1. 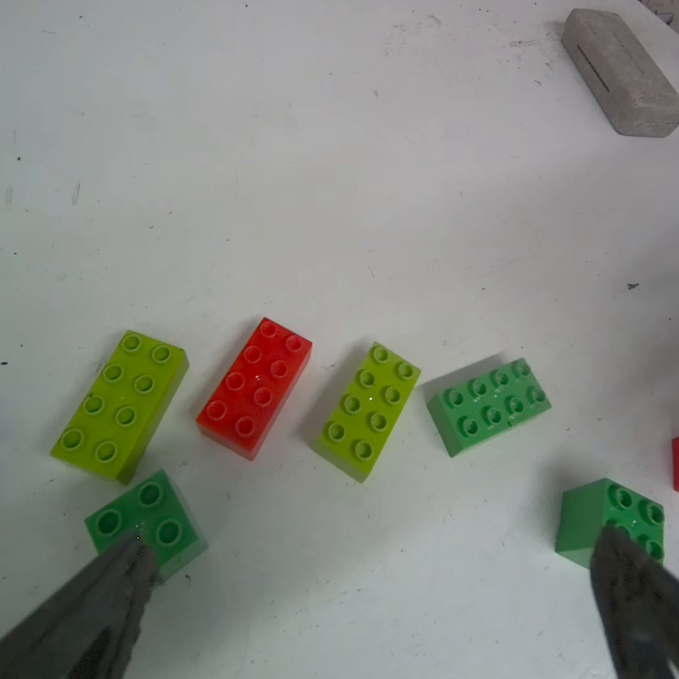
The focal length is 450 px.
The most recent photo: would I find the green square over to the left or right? right
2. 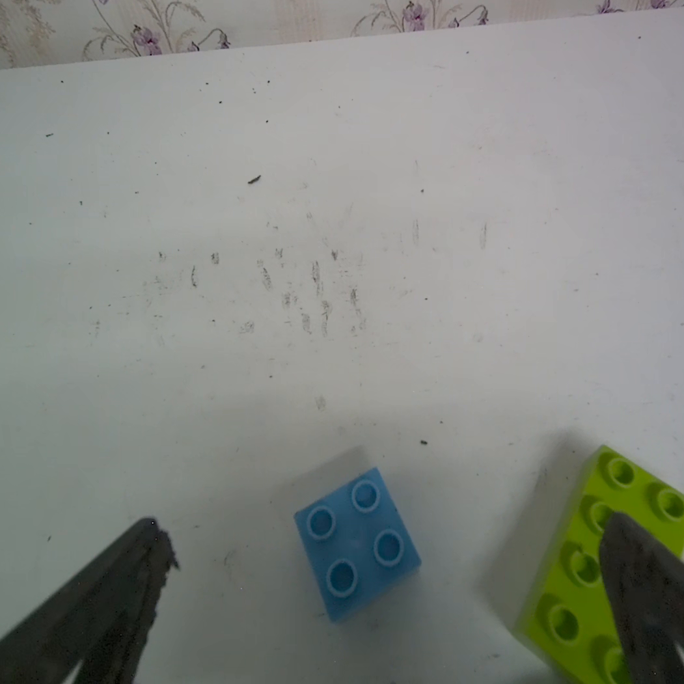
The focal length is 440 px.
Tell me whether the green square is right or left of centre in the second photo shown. right
